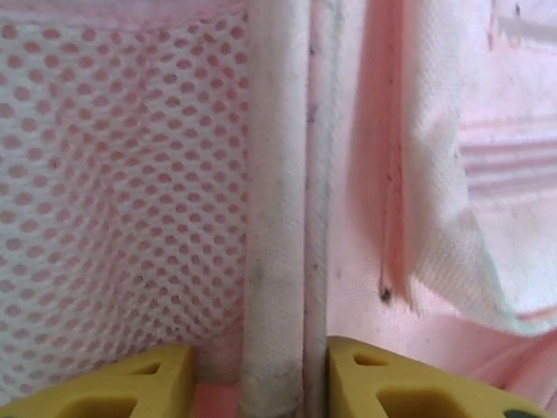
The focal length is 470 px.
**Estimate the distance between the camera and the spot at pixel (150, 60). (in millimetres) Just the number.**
79

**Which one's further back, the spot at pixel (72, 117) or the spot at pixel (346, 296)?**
spot at pixel (346, 296)

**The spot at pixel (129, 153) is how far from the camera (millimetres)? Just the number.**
82

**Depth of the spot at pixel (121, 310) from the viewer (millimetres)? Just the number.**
86

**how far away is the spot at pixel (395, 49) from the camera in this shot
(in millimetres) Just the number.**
95

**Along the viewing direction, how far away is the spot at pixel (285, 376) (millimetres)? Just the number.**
80

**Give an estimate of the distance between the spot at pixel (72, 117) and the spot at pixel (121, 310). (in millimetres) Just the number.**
36

